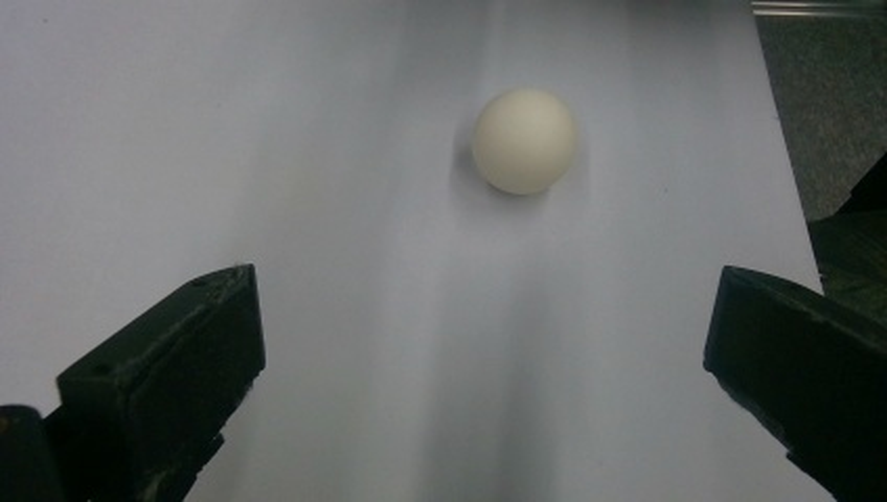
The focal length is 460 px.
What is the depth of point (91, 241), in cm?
19.4
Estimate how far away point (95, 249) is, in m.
0.192
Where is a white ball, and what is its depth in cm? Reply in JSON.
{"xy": [526, 128], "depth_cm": 16.1}
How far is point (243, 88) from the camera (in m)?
0.224
